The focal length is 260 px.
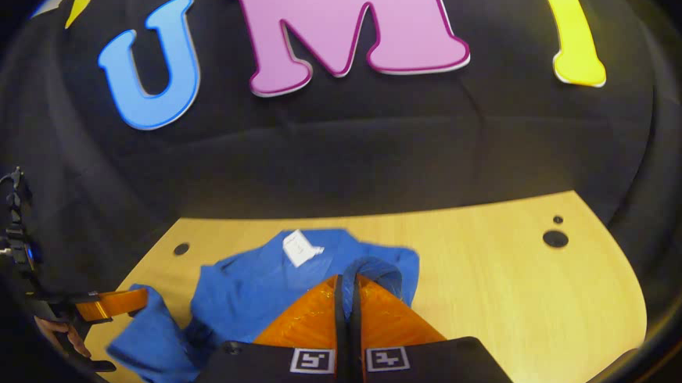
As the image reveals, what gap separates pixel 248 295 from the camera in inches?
16.17

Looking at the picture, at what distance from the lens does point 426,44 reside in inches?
12.33

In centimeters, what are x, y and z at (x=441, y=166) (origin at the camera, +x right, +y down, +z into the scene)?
(19.5, -5.4, 45.8)

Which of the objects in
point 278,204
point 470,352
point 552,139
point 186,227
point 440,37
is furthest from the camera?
point 186,227

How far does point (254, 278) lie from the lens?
447 millimetres

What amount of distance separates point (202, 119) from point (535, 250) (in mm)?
725

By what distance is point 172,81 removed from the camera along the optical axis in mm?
395

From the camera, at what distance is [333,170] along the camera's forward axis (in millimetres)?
496

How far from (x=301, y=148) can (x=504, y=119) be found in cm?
39.4

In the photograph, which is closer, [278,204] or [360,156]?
[360,156]

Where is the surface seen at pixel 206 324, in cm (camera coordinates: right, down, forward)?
(-23.7, 27.3, 34.0)

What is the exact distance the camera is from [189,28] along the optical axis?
0.323 metres

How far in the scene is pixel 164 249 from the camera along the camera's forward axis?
0.596 m

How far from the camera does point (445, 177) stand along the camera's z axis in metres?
0.473

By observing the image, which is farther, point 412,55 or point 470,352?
point 412,55

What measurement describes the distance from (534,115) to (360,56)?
0.349 metres

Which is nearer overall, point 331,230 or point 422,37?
point 422,37

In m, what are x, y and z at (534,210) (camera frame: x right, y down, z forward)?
(0.433, 0.056, 0.439)

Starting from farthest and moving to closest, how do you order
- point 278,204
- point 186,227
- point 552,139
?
point 186,227
point 278,204
point 552,139

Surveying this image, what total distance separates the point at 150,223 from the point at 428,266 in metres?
0.918

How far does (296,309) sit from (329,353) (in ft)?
0.132

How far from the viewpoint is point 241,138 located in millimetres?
472

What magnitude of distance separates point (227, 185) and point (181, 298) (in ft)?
1.082
